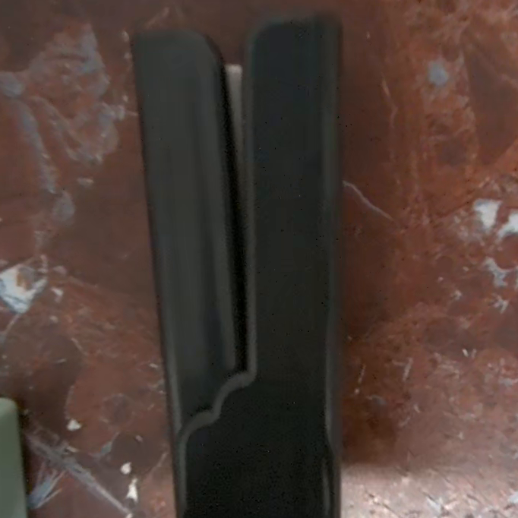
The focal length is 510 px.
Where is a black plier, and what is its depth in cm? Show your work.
Pixel: (251, 307)
Endpoints: (166, 382), (337, 380)
Span in the image = √((337 − 166)² + (382 − 380)²) = 171 px
Actual span ≈ 3.2 cm
Distance = focal length × actual span ÷ span in the image = 510 × 3.2 ÷ 171 = 9.5 cm
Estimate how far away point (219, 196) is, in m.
0.09
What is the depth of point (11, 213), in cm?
11.4
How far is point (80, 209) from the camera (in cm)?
11.4
